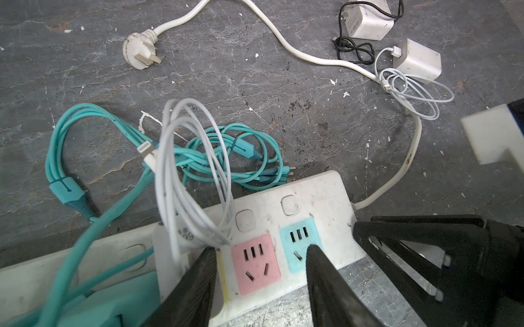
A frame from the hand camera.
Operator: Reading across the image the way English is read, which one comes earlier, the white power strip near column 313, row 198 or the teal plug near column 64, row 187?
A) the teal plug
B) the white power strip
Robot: A) the teal plug
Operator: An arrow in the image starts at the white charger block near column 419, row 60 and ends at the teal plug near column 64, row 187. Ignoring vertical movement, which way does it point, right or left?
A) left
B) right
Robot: A) left
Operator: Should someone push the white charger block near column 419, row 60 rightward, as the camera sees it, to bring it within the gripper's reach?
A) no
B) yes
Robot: A) no
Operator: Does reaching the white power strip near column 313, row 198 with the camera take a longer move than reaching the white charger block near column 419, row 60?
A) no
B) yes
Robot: A) no
